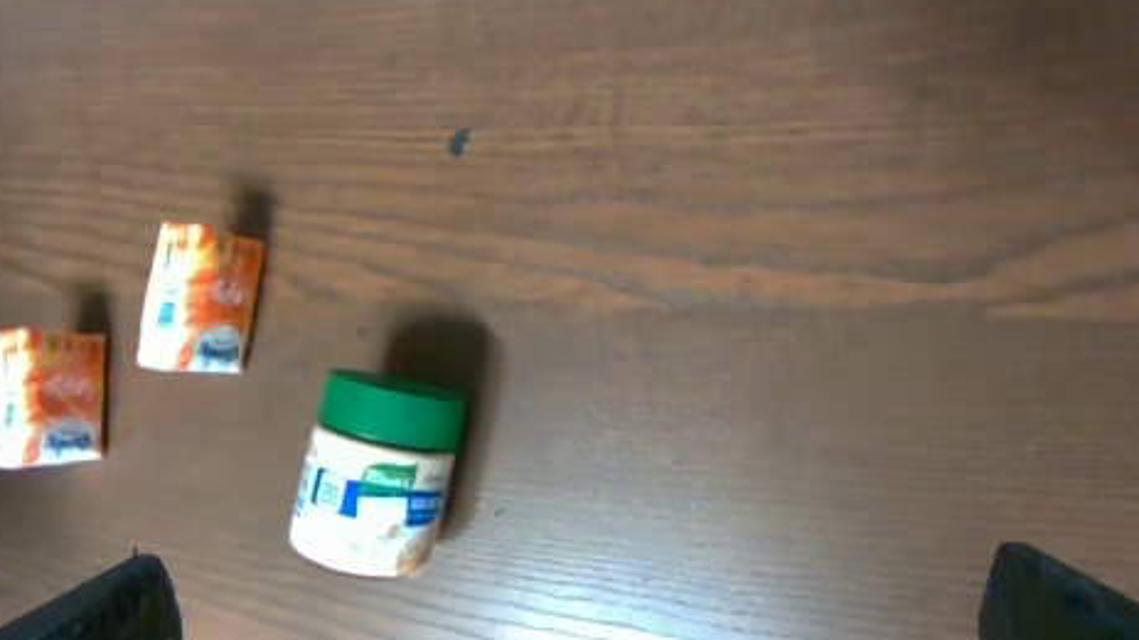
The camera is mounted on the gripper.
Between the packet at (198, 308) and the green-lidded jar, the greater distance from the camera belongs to the packet.
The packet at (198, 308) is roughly 5 centimetres across.
